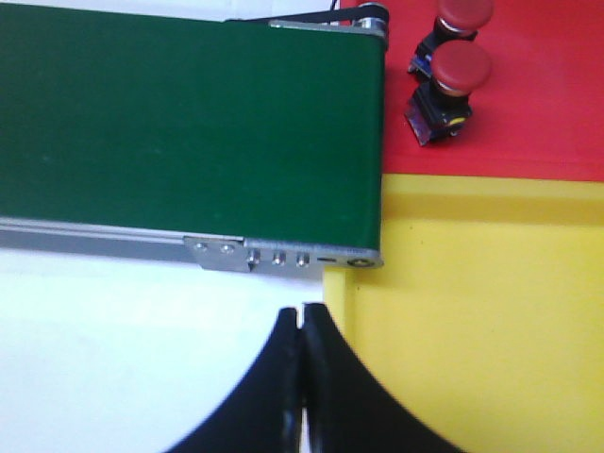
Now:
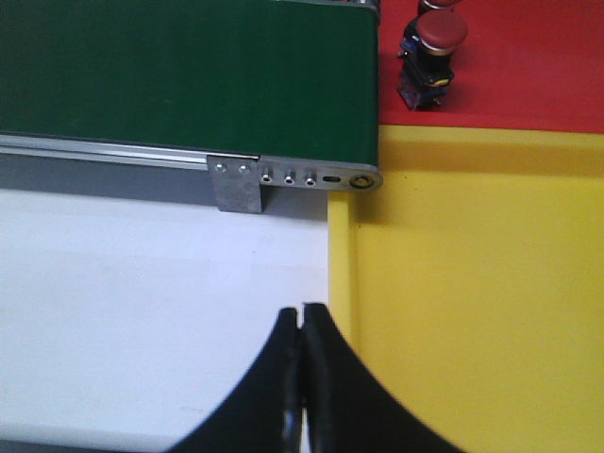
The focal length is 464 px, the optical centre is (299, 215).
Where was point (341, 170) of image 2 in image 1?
[337, 254]
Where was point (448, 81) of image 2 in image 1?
[465, 119]
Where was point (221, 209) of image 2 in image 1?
[204, 268]
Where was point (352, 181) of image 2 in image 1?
[350, 261]
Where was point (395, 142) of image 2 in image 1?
[400, 194]
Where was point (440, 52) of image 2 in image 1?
[456, 93]
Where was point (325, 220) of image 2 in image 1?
[320, 283]
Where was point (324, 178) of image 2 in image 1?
[318, 259]
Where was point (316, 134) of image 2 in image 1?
[309, 209]
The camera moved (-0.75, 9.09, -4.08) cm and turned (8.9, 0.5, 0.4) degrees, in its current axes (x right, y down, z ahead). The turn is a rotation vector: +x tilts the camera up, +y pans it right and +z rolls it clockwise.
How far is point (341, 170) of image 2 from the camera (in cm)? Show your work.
Same point in image 1: (337, 254)
Lens distortion: small
Corrected for the turn = (337, 254) rotated by (-8.9, -0.5, -0.4) degrees = (334, 328)
Shift in y = 328 - 170 = 158 px
Pixels from centre = 328 - 215 = 113 px
Depth = (focal length × move down - pixels from centre × move ahead) / shift = (464 × 9.09 - 113 × (-4.08)) / 158 = (4217.76 - (-461.04)) / 158 = 4678.8 / 158 = 29.6 cm
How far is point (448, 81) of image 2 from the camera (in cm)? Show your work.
Same point in image 1: (465, 119)
Lens distortion: small
Corrected for the turn = (465, 119) rotated by (-8.9, -0.5, -0.4) degrees = (457, 191)
Shift in y = 191 - 81 = 110 px
Pixels from centre = 191 - 215 = -24 px
Depth = (focal length × move down - pixels from centre × move ahead) / shift = (464 × 9.09 - (-24) × (-4.08)) / 110 = (4217.76 - 97.92) / 110 = 4119.84 / 110 = 37.5 cm
